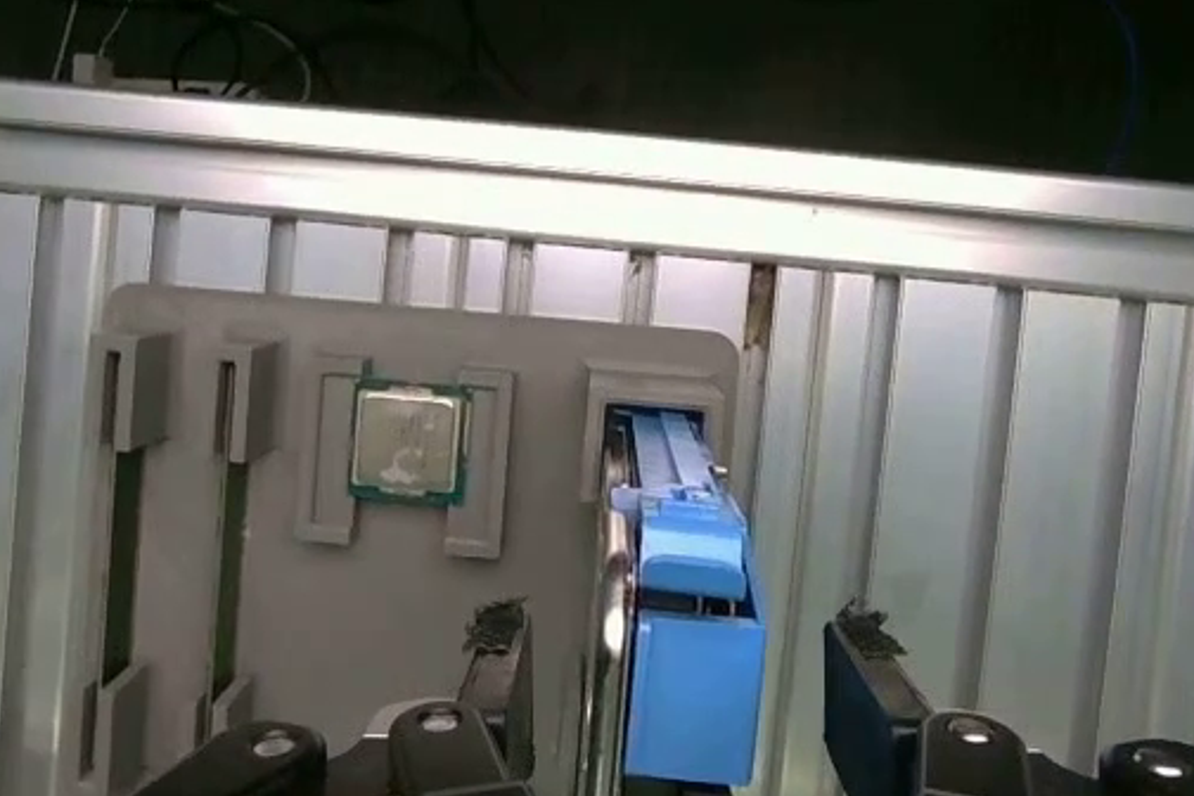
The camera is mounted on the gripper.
I need the width of the processor chip located at (411, 427). I need it in centimeters. ~3.3 centimetres
The processor chip located at (411, 427) is how far from the camera (centimeters)? ~28.9 centimetres
